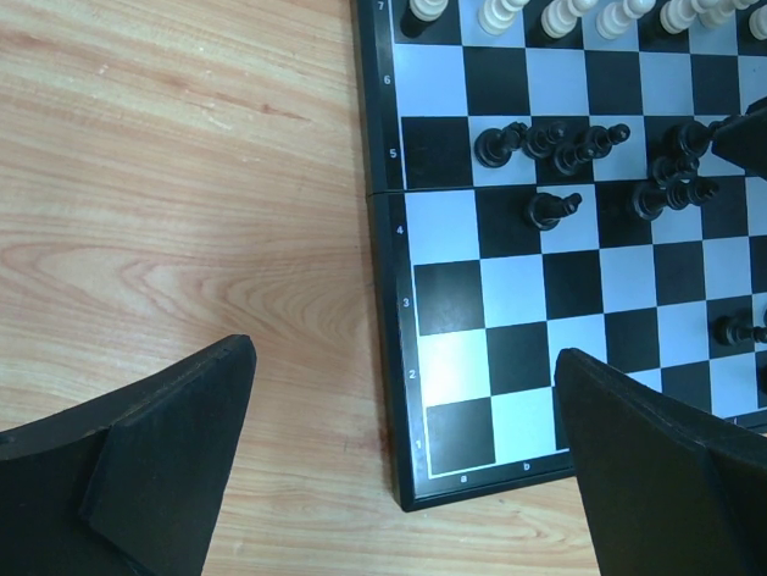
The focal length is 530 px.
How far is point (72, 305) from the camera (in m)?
0.210
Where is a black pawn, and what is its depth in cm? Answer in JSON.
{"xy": [548, 209], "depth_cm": 23.9}
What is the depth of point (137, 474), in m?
0.087
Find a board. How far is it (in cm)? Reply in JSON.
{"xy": [612, 286], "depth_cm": 25.8}
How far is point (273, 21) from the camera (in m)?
0.229
